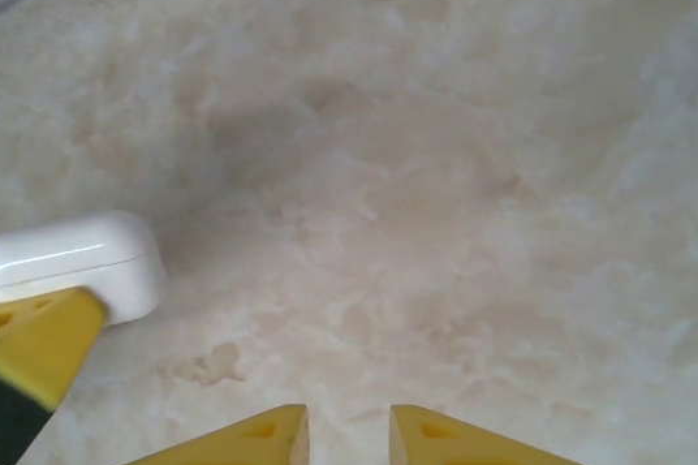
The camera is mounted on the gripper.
Looking at the image, how far left or right of the fingertips is the white charging case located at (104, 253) in inches? Tell me briefly. Probably 3.4 inches to the left.
Approach-axis distance from fingertips to the white charging case, please. Use inches. Tell me briefly. Approximately 3.6 inches.
